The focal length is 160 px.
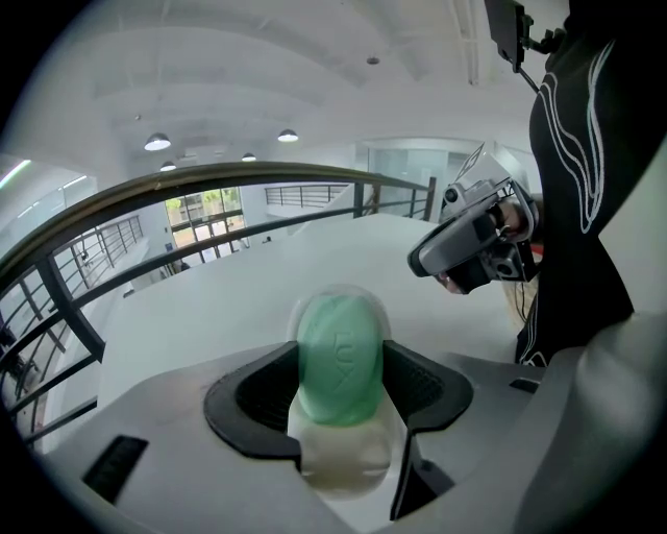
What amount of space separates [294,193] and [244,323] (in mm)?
6178

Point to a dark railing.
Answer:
[157,193]

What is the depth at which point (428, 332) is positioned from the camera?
0.617 ft

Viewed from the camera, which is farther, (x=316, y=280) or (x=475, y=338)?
(x=316, y=280)

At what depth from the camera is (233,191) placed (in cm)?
492.2

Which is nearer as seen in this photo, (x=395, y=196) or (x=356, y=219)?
(x=356, y=219)

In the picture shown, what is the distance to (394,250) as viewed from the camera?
17.25 inches

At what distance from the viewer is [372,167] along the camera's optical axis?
4579 millimetres

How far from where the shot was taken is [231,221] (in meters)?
5.071

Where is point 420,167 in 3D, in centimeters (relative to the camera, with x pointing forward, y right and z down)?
(392.6, 251.4, -296.6)

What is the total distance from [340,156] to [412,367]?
16.266 ft

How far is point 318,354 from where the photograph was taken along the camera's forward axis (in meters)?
0.081

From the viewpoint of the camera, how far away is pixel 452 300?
245mm

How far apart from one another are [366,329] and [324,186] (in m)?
5.328

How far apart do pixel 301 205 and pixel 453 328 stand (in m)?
5.781

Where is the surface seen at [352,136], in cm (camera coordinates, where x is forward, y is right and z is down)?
(331.0, 41.4, -330.9)

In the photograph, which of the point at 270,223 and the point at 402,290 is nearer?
the point at 402,290

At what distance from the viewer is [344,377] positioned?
77 millimetres
